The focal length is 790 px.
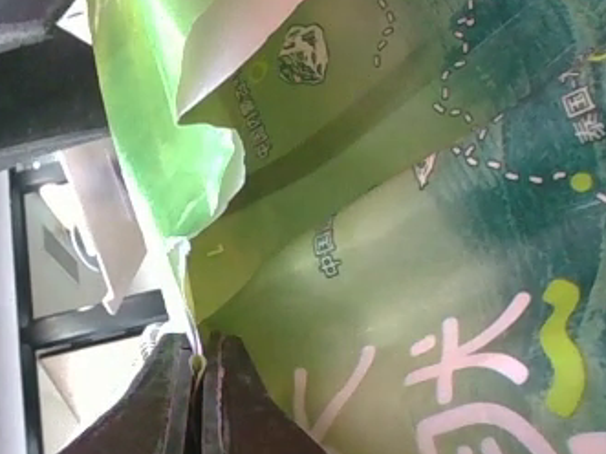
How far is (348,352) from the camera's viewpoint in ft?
0.411

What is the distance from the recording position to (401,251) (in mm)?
128

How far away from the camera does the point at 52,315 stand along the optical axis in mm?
3194

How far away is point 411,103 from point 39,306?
3283mm

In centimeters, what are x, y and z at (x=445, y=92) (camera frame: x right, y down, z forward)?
(2.2, -2.2, 13.2)

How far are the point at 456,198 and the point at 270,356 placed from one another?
3.9 cm

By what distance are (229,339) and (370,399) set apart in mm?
24

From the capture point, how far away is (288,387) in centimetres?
12.5

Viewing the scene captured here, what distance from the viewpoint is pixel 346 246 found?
13.1 centimetres

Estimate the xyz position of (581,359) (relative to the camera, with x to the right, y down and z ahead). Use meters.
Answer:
(0.039, 0.019, 0.116)

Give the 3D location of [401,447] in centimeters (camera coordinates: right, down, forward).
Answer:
(1.4, 3.3, 11.9)

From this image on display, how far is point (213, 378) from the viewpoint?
110 mm

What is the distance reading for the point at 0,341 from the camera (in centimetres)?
303.8

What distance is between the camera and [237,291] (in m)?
0.133

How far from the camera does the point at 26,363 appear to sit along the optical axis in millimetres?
3065
